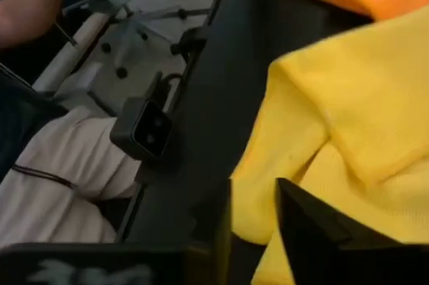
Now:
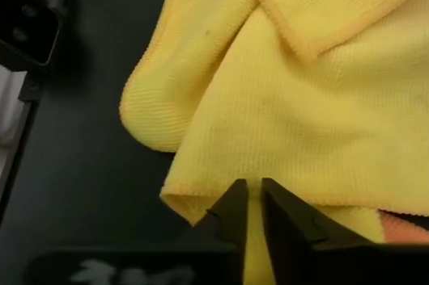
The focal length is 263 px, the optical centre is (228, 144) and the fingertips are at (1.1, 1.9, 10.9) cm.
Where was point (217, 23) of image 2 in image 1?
[298, 153]
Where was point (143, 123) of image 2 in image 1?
[240, 220]
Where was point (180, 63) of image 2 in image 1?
[268, 178]
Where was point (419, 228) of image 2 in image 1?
out of view
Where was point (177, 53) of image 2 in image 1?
[266, 170]
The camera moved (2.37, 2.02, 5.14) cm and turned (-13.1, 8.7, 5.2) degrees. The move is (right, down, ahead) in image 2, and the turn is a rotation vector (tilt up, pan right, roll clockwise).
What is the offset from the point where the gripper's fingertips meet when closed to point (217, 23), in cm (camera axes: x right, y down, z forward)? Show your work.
Same point in image 1: (298, 153)
Lens distortion: small
Without the rotation = (298, 153) rotated by (13.1, -8.7, -5.2) degrees = (255, 88)
Parallax in y = 88 - 23 = 65 px
Pixels from centre = 88 - 144 = -56 px
Depth = (focal length * move down - pixels from centre * move ahead) / parallax = (263 * 2.02 - (-56) * 5.14) / 65 = (531.26 - (-287.84)) / 65 = 819.1 / 65 = 12.6 cm
Right of the camera = (x - centre x) * depth / focal length = (217 - 228) * 12.6 / 263 = -0.5 cm
Down from the camera = (y - centre y) * depth / focal length = (23 - 144) * 12.6 / 263 = -5.8 cm
From the fingertips = (right, down, depth) - fingertips = (-0.5, -5.8, 12.6) - (1.1, 1.9, 10.9) = (-1.6, -7.7, 1.7) cm
Would closing now pinch that exact spot? no
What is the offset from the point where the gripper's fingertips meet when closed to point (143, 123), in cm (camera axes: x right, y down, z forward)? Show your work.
Same point in image 1: (240, 220)
Lens distortion: small
Without the rotation = (240, 220) rotated by (13.1, -8.7, -5.2) degrees = (204, 158)
Parallax in x = 204 - 143 = 61 px
Pixels from centre = 204 - 228 = -24 px
Depth = (focal length * move right - pixels from centre * move ahead) / parallax = (263 * 2.37 - (-24) * 5.14) / 61 = (623.31 - (-123.36)) / 61 = 746.67 / 61 = 12.2 cm
Right of the camera = (x - centre x) * depth / focal length = (143 - 228) * 12.2 / 263 = -3.9 cm
Down from the camera = (y - centre y) * depth / focal length = (123 - 144) * 12.2 / 263 = -1.0 cm
From the fingertips = (right, down, depth) - fingertips = (-3.9, -1.0, 12.2) - (1.1, 1.9, 10.9) = (-5.0, -2.9, 1.3) cm
Would closing now pinch that exact spot? no
